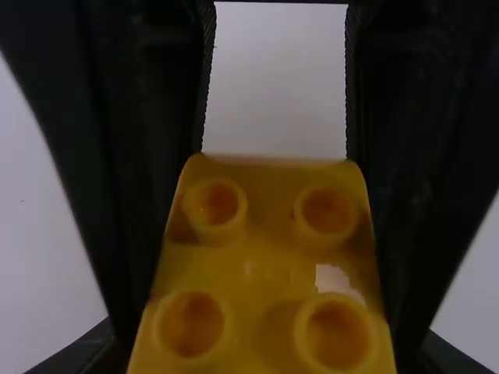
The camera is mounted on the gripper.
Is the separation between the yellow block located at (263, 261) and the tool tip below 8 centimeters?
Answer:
Yep.
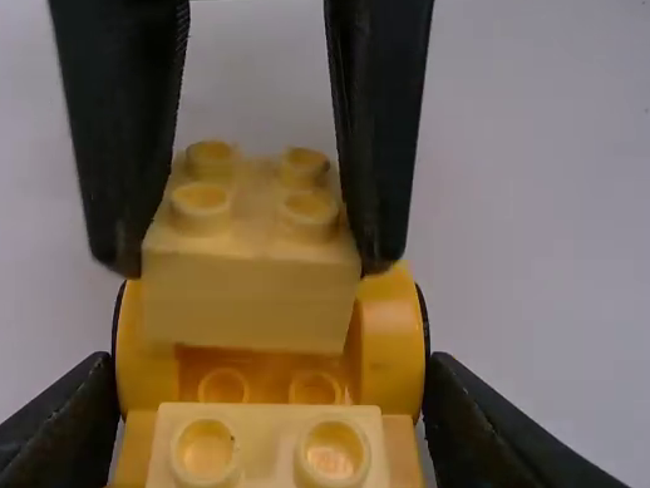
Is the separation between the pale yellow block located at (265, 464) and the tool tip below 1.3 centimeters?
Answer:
Nope.
